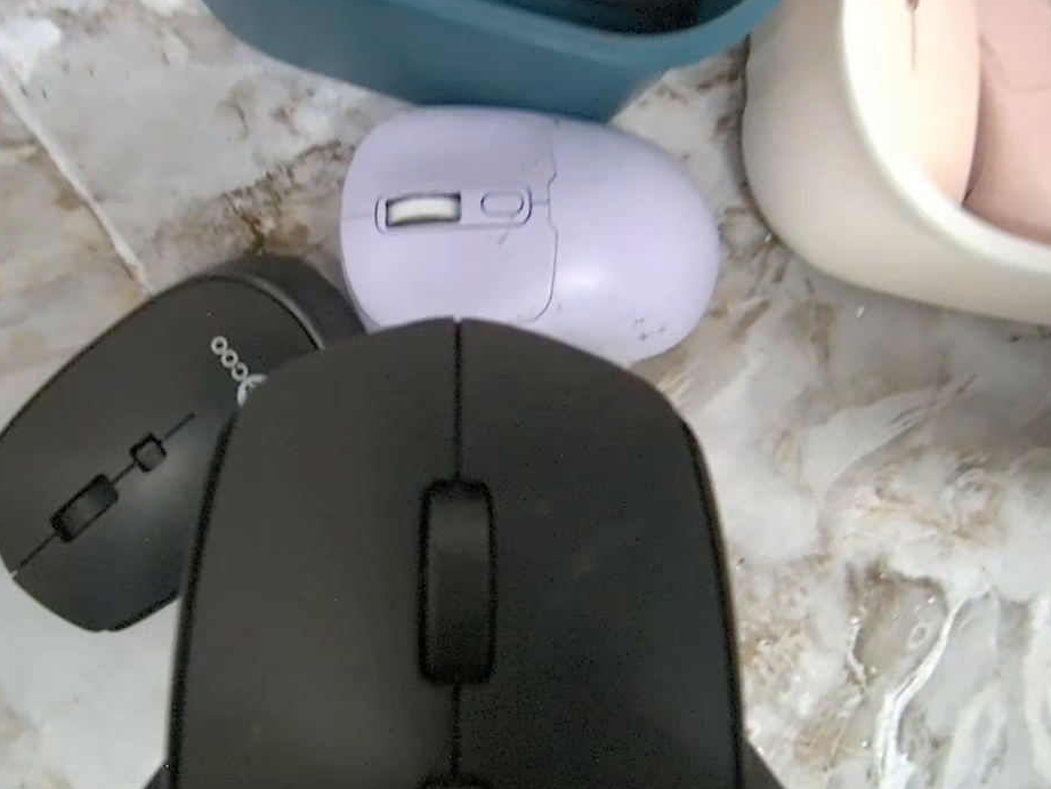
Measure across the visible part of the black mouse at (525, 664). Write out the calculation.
Real size ≈ 5.5 cm
Opposite edges: (178, 668), (733, 663)
Size in the image = sqrt((733 - 178)^2 + (668 - 663)^2) = 555 px
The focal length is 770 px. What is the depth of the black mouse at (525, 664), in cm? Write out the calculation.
Depth = focal length * real size / size in the image = 770 * 5.5 / 555 = 7.6 cm
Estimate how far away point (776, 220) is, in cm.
22.7
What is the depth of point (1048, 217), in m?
0.223
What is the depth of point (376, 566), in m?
0.075
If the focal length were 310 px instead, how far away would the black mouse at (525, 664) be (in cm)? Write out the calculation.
Depth = focal length * real size / size in the image = 310 * 5.5 / 555 = 3.1 cm
